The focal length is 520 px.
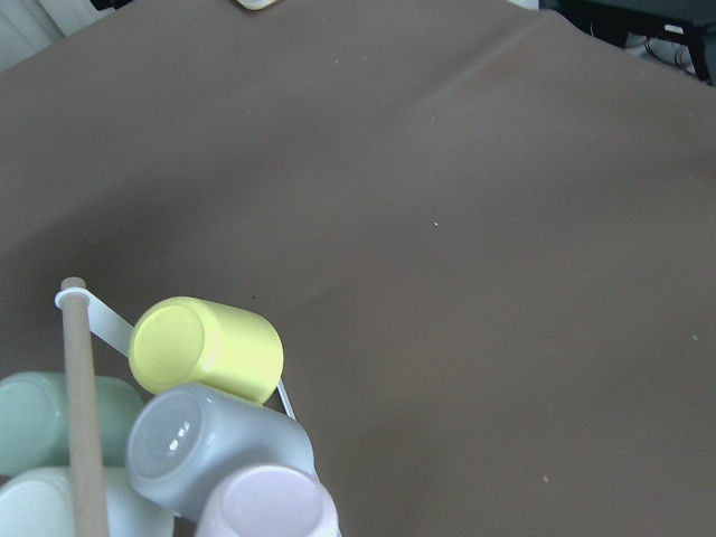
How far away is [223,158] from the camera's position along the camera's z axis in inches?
26.26

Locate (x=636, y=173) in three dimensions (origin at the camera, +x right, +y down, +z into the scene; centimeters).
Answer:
(24.6, -8.3, 46.0)

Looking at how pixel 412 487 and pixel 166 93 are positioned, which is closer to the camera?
pixel 412 487

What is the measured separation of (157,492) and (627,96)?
537 millimetres

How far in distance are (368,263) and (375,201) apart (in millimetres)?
81

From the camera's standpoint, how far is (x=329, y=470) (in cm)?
38.0

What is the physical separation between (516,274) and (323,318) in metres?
0.171

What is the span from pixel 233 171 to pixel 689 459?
54.0 centimetres

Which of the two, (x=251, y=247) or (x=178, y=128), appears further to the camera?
(x=178, y=128)

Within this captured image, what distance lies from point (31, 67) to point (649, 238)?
1203 millimetres

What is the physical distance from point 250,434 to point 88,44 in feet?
3.588

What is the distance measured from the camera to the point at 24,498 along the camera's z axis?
24.5 cm

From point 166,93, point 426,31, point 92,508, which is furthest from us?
point 166,93

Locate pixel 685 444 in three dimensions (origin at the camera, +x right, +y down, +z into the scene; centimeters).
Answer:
(20.4, 11.2, 32.3)

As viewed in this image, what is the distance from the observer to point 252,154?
2.144 feet

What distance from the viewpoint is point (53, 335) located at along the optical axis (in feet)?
1.823

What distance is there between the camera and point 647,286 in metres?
0.393

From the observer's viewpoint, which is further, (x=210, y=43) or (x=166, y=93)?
(x=210, y=43)

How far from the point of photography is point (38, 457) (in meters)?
0.280

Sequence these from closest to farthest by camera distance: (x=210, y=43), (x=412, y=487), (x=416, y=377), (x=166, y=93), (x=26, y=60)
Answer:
1. (x=412, y=487)
2. (x=416, y=377)
3. (x=166, y=93)
4. (x=210, y=43)
5. (x=26, y=60)

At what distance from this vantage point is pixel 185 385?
0.868 feet

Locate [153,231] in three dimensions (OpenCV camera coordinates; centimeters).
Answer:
(-24.5, -4.3, 61.6)

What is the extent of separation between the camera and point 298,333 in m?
0.462
